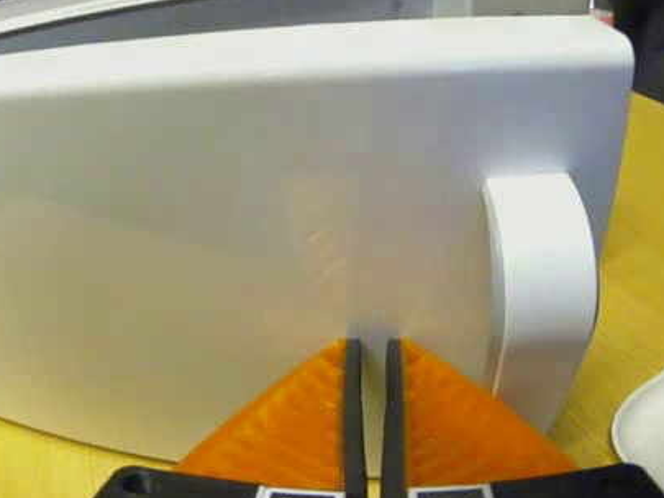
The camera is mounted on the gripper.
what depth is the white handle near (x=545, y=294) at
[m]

about 0.112 metres

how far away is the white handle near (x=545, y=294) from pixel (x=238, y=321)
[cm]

about 8.6 centimetres

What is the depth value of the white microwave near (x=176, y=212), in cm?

about 12.7 centimetres

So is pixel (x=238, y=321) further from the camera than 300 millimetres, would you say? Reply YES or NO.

NO

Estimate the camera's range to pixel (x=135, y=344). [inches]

about 6.5 inches

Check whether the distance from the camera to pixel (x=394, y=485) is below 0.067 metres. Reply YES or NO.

NO

